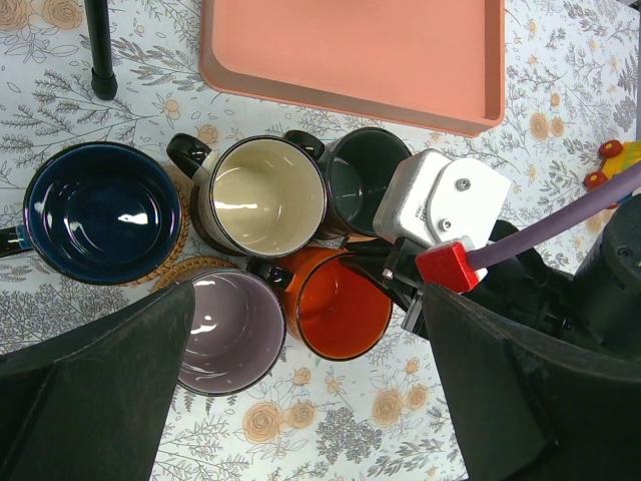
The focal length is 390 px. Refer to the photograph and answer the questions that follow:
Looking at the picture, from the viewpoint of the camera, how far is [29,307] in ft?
0.991

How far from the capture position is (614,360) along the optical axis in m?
0.077

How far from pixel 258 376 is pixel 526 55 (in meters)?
0.550

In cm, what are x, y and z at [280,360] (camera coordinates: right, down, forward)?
(-3.1, 11.5, 38.9)

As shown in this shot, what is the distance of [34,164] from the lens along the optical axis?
302mm

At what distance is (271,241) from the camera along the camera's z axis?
333mm

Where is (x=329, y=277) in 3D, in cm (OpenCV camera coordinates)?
(1.6, 3.1, 37.7)

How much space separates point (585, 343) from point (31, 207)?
0.308 meters

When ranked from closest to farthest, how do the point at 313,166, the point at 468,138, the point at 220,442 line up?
the point at 313,166 < the point at 220,442 < the point at 468,138

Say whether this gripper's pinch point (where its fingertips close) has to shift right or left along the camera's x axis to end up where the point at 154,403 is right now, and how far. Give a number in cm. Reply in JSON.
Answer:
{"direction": "left", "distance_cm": 4.5}

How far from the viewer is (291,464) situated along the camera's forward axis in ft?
1.295

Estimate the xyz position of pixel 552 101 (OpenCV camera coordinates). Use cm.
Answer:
(34.6, -20.5, 56.0)

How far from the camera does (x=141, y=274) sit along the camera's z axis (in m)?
0.250

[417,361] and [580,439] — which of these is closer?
[580,439]

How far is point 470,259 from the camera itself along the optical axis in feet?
0.523

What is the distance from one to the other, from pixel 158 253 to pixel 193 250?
3.47 inches

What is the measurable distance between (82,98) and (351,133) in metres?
0.219

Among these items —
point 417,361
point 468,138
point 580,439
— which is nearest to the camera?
point 580,439

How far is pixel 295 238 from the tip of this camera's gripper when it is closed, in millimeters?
158

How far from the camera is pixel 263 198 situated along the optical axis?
0.365 meters

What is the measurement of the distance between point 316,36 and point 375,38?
0.069 metres

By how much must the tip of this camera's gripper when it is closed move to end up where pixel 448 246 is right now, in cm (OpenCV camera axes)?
(5.7, -1.7, 1.1)

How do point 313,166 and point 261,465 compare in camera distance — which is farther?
point 261,465

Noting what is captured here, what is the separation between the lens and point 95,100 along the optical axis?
32.0 centimetres

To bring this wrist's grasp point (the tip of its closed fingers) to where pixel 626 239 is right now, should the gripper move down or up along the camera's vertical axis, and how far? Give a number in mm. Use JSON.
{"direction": "up", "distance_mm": 20}

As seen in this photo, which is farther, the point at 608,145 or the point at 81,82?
the point at 608,145

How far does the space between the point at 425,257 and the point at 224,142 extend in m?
0.256
